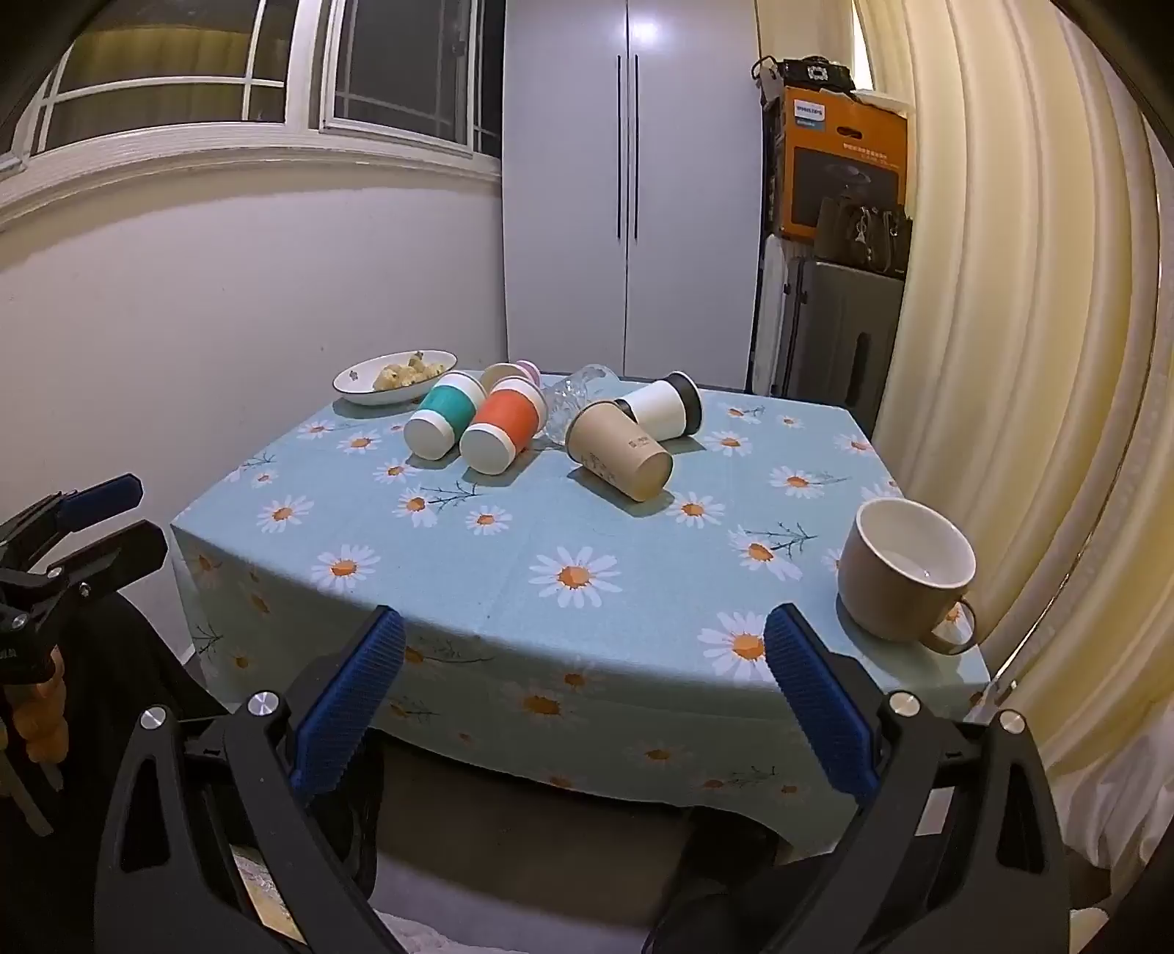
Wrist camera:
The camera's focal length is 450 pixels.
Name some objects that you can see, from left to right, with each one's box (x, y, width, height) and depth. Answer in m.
white oval dish: [333, 350, 124, 57], 0.664 m
teal paper cup: [404, 371, 82, 89], 0.465 m
orange paper cup: [460, 377, 87, 99], 0.441 m
white wardrobe: [502, 0, 260, 389], 1.323 m
brown paper cup: [566, 401, 106, 101], 0.401 m
white paper cup: [616, 372, 86, 69], 0.467 m
gray suitcase: [772, 258, 132, 179], 1.044 m
brown handbag: [815, 197, 97, 81], 0.946 m
beige ceramic mug: [838, 498, 139, 157], 0.283 m

